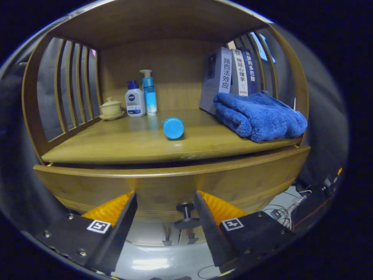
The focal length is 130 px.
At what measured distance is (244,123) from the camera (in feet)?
0.592

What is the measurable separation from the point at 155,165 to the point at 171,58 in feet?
1.520

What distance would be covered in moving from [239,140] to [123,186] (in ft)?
0.584

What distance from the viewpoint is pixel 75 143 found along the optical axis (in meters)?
0.185

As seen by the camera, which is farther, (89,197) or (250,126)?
(250,126)

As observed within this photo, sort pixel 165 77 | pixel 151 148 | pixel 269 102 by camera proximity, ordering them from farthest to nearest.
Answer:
1. pixel 165 77
2. pixel 269 102
3. pixel 151 148

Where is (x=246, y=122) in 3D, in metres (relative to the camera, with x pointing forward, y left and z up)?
(0.179, -0.093, 0.031)

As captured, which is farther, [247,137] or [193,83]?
[193,83]

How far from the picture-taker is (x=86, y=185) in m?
0.110

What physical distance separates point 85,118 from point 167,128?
0.999ft

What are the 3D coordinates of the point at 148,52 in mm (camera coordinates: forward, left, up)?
(361, 123, 388)

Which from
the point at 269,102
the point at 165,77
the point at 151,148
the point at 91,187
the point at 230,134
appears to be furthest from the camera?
the point at 165,77

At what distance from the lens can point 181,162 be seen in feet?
0.516

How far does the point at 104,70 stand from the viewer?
0.350 m

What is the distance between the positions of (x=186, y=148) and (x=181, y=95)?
0.369 m

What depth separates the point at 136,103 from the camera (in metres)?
0.366

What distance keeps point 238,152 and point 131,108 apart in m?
0.354

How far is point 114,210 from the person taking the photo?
0.082m

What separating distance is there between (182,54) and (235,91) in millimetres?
273

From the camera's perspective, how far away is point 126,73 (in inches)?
15.05

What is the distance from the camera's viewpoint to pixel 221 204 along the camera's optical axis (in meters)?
0.105

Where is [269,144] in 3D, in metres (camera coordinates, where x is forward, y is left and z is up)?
(0.175, -0.137, -0.006)
